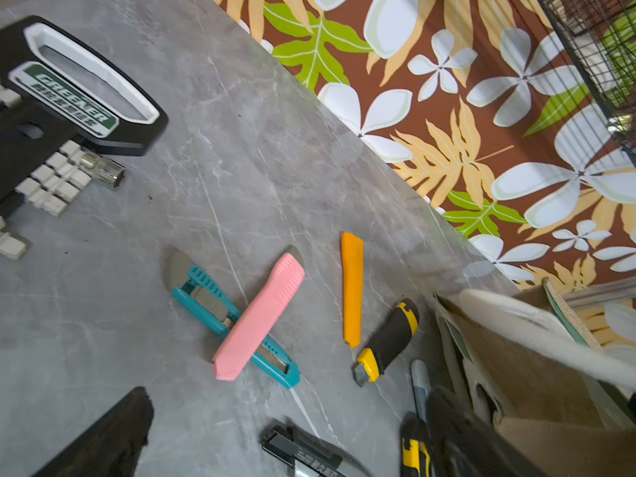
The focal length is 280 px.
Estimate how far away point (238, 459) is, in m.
0.219
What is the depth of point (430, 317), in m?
0.450
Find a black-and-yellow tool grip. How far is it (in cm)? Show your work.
Location: (392, 337)
Edges: (378, 330), (402, 350)
Apparent span = √((402 - 378)² + (350 - 330)²) = 31 px
Real span ≈ 4.0 cm
Distance from the camera = focal length · real span / apparent span = 280 · 4.0 / 31 = 36.1 cm
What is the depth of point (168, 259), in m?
0.244
